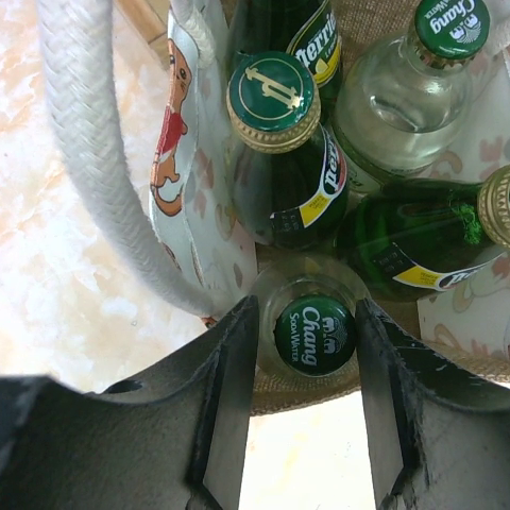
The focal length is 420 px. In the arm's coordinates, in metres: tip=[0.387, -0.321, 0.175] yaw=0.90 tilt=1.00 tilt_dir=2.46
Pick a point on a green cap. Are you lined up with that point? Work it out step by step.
Green cap: pixel (315, 334)
Spot straight below the gripper: (307, 308)
Offset right in the image ≈ 0.002 m
Offset up in the image ≈ -0.007 m
Image right, in the arm's axes = (cos(yaw), sin(yaw)) = (cos(0.90), sin(0.90)) = (0.622, 0.783)
Image up, in the arm's axes = (-sin(yaw), cos(yaw)) = (-0.783, 0.622)
Move = offset right × image right + offset up × image up = 0.002 × (0.622, 0.783) + (-0.007) × (-0.783, 0.622) = (0.007, -0.003) m
Target = tip + move = (0.387, -0.321) + (0.007, -0.003) = (0.394, -0.324) m
Distance to move = √(0.007² + (-0.003)²) = 0.008 m
Lined up (within 0.02 m)? 0.008 < 0.02, so yes
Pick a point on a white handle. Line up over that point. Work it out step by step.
White handle: pixel (73, 27)
Spot straight below the gripper: (307, 308)
Offset right in the image ≈ -0.032 m
Offset up in the image ≈ 0.039 m
Image right, in the arm's axes = (cos(yaw), sin(yaw)) = (cos(0.90), sin(0.90)) = (0.622, 0.783)
Image up, in the arm's axes = (-sin(yaw), cos(yaw)) = (-0.783, 0.622)
Move = offset right × image right + offset up × image up = -0.032 × (0.622, 0.783) + 0.039 × (-0.783, 0.622) = (-0.050, -0.001) m
Target = tip + move = (0.387, -0.321) + (-0.050, -0.001) = (0.337, -0.322) m
Distance to move = √((-0.050)² + (-0.001)²) = 0.050 m
Lined up before the move (within 0.02 m)? 0.050 ≥ 0.02, so no
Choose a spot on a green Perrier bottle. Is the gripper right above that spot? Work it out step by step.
Green Perrier bottle: pixel (419, 236)
Spot straight below the gripper: (307, 308)
Offset right in the image ≈ 0.046 m
Offset up in the image ≈ 0.030 m
Image right, in the arm's axes = (cos(yaw), sin(yaw)) = (cos(0.90), sin(0.90)) = (0.622, 0.783)
Image up, in the arm's axes = (-sin(yaw), cos(yaw)) = (-0.783, 0.622)
Move = offset right × image right + offset up × image up = 0.046 × (0.622, 0.783) + 0.030 × (-0.783, 0.622) = (0.005, 0.055) m
Target = tip + move = (0.387, -0.321) + (0.005, 0.055) = (0.392, -0.266) m
Distance to move = √(0.005² + 0.055²) = 0.055 m
Lined up (within 0.02 m)? 0.055 ≥ 0.02, so no
